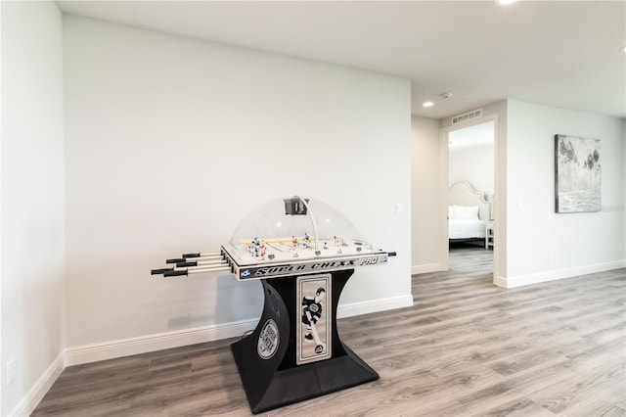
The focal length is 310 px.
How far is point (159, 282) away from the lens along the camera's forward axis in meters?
2.44

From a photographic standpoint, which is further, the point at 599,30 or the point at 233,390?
the point at 599,30

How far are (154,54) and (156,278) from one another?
5.78 ft

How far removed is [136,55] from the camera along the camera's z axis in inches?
93.0

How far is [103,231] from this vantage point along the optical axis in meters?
2.28

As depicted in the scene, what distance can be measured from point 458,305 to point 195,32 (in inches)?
145

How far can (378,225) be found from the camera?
127 inches

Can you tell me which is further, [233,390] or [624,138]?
[624,138]

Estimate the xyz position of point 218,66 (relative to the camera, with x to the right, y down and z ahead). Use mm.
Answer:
(-799, -1204, 2598)

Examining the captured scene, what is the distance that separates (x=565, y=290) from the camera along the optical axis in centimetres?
401

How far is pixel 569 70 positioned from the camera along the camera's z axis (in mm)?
3193

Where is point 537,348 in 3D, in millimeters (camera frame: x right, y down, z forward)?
(1778, 1112, 2432)

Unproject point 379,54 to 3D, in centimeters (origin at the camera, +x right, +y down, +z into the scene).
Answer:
(60, -140, 279)

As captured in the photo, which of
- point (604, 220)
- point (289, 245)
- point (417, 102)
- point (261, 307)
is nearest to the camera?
point (289, 245)

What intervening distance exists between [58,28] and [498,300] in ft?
15.8

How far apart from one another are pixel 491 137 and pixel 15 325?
7899mm

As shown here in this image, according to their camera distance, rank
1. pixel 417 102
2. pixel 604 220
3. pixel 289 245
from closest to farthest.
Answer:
pixel 289 245 → pixel 417 102 → pixel 604 220

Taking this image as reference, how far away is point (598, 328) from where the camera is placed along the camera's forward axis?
9.25 feet

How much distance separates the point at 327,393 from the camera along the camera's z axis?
1.87 meters

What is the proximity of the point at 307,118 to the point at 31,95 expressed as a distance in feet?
6.42

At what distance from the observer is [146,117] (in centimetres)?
239

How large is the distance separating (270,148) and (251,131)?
0.22 metres

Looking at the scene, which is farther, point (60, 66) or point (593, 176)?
point (593, 176)
